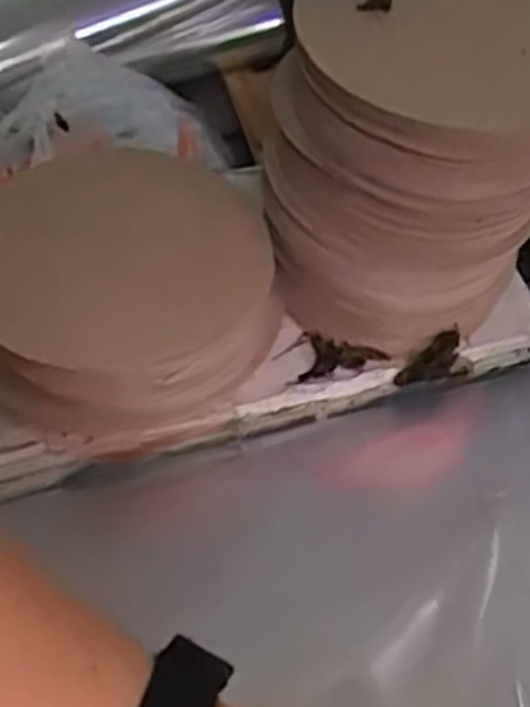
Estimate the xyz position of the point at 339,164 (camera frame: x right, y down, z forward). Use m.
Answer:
(0.033, -0.084, 0.396)

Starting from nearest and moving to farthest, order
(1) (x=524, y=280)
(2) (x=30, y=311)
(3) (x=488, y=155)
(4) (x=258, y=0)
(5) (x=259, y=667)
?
(3) (x=488, y=155) → (5) (x=259, y=667) → (2) (x=30, y=311) → (1) (x=524, y=280) → (4) (x=258, y=0)

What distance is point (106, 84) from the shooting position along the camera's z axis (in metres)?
0.598

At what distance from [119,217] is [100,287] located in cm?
4.2

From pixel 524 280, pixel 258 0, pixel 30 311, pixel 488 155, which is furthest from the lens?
pixel 258 0

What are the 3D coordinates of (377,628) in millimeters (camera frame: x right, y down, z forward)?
(57, 139, 444)

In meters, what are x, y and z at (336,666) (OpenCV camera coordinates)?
(0.036, 0.157, 0.441)

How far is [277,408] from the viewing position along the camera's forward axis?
0.469 metres

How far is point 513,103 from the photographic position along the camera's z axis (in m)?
0.397

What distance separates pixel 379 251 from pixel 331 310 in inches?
2.04

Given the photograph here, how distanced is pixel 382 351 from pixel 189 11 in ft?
1.307

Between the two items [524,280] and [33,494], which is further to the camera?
[524,280]

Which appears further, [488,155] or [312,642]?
[312,642]

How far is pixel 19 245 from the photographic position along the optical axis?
0.466 meters

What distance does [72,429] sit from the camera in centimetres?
43.6

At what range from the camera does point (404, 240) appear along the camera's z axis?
0.420 meters

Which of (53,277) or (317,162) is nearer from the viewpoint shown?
(317,162)

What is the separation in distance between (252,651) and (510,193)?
251mm

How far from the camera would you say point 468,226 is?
410 mm

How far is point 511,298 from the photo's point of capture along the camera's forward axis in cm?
51.2

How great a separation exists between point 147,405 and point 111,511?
6.2 centimetres

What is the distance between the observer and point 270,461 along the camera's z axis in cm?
46.6

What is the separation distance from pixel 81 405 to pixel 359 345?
15.1 centimetres
